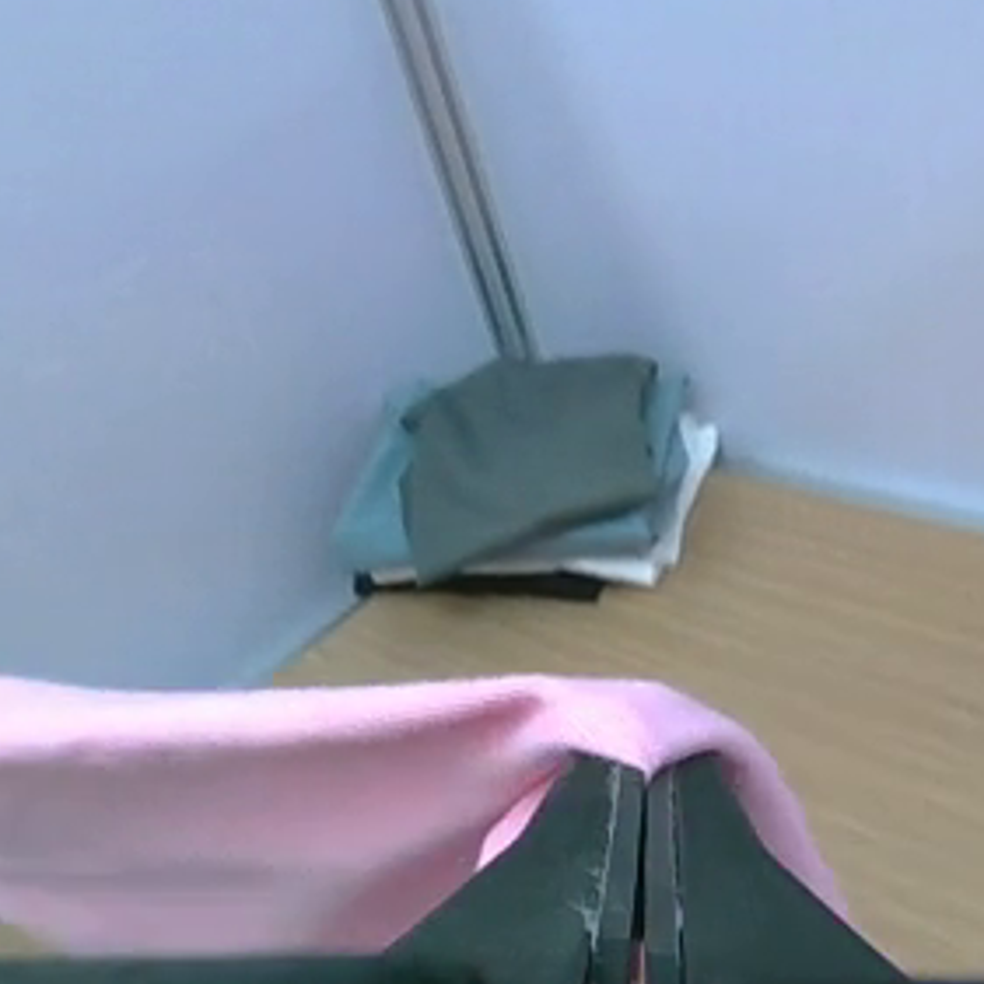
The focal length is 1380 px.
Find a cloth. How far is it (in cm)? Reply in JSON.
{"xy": [530, 449], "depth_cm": 100.9}
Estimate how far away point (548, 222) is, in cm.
114.9
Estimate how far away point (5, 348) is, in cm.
90.6
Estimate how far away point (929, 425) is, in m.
1.026
